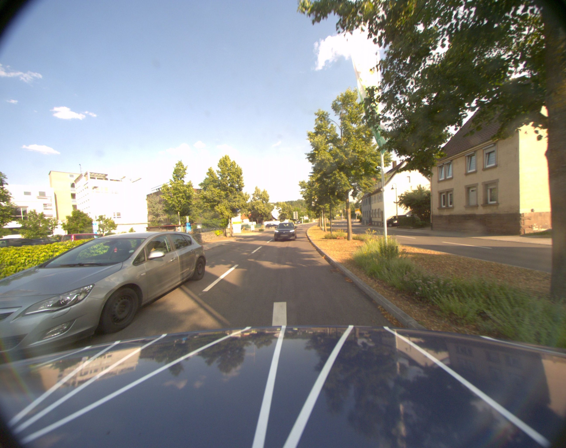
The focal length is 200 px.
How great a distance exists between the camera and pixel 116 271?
3.49 meters

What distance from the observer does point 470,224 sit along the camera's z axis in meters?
17.3

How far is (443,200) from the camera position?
20845mm

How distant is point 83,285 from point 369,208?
1979 inches

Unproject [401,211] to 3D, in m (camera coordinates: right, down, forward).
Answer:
(21.35, -2.58, 36.04)

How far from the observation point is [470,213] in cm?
1722

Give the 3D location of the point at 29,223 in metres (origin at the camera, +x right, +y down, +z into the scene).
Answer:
(-39.21, -0.43, 30.62)

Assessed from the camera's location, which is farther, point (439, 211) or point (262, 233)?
point (262, 233)

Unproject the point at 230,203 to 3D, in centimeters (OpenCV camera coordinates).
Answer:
(-605, -256, 2236)

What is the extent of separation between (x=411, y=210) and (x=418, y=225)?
11.0ft

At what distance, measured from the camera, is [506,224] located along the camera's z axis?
14.2 m

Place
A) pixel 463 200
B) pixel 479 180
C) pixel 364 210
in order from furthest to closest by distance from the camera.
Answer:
pixel 364 210 → pixel 463 200 → pixel 479 180

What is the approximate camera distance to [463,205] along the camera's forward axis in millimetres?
17961

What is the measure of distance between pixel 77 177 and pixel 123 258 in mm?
87326

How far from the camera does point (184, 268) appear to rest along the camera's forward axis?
487 centimetres

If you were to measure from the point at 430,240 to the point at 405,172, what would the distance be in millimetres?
13902

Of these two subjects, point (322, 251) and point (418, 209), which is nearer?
point (322, 251)

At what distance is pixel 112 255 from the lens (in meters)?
4.57

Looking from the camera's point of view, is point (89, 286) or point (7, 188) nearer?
point (89, 286)

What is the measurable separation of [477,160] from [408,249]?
522 inches

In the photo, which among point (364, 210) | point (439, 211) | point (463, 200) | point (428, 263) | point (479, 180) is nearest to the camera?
point (428, 263)

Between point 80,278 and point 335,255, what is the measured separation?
27.3 ft

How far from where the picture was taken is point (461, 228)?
1826 cm
